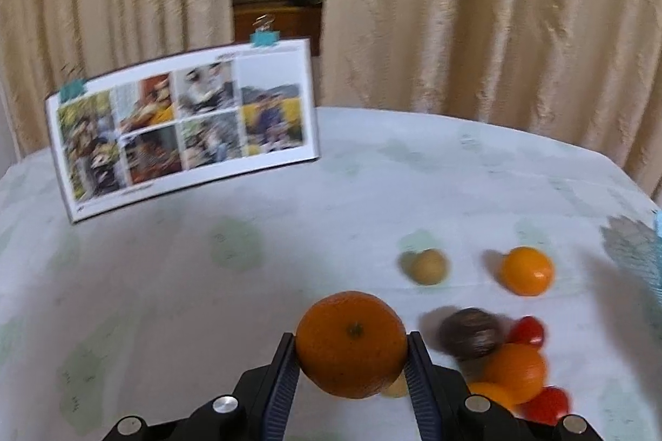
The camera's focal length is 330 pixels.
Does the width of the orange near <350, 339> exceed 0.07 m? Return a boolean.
False

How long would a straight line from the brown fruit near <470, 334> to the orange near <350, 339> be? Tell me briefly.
Approximately 0.108 m.

